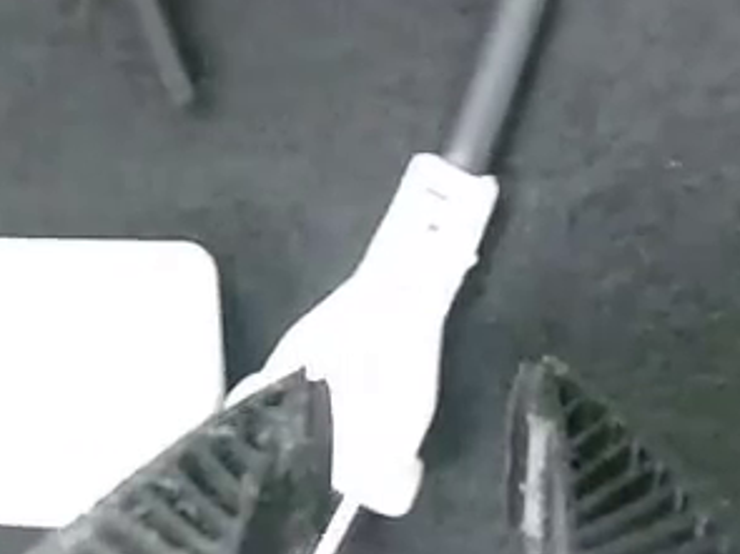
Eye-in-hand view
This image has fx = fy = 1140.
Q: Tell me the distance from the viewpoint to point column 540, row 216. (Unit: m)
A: 0.125 meters, roughly.
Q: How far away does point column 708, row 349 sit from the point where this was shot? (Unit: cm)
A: Depth: 12.6 centimeters.
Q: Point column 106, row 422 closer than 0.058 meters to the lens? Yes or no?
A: no
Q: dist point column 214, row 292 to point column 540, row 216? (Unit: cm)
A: My estimate is 3.8 centimeters.
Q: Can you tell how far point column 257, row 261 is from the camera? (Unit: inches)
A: The camera is 5.2 inches from point column 257, row 261.
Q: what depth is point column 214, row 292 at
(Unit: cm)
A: Roughly 13.2 centimeters from the viewpoint.
